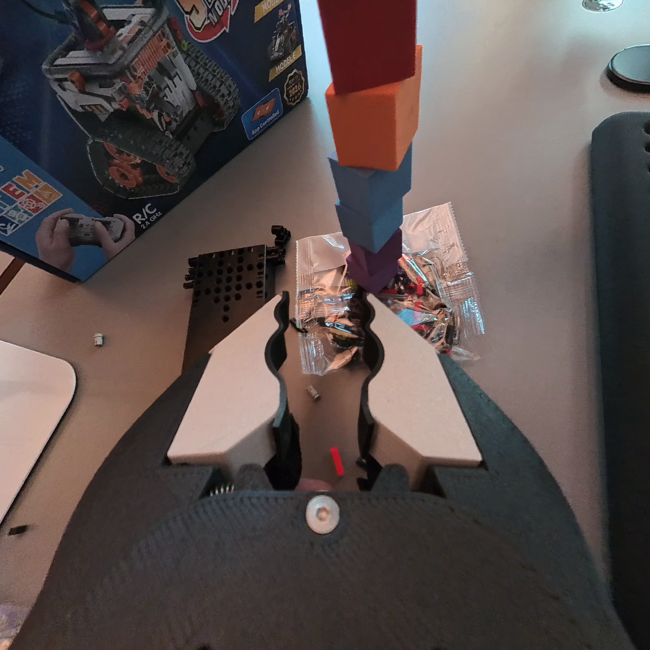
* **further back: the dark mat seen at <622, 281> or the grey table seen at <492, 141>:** The grey table.
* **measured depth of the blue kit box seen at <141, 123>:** 21 centimeters.
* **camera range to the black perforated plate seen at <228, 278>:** 21 centimeters.
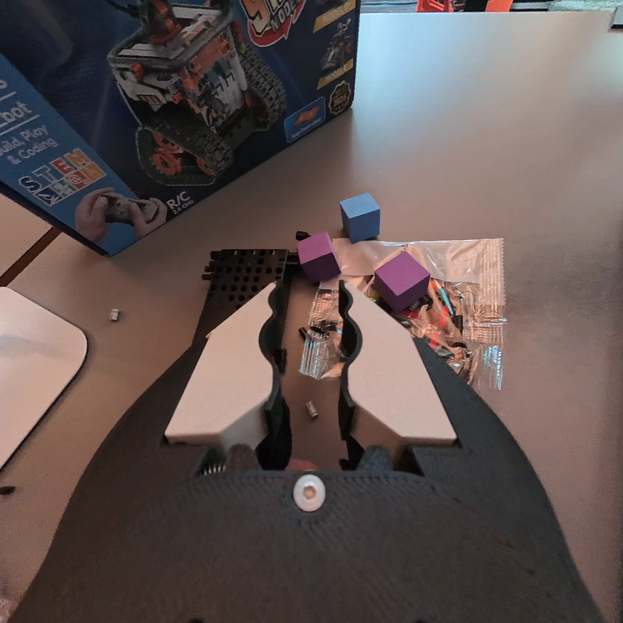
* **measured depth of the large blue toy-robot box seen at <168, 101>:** 20 centimeters.
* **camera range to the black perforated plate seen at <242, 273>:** 20 centimeters.
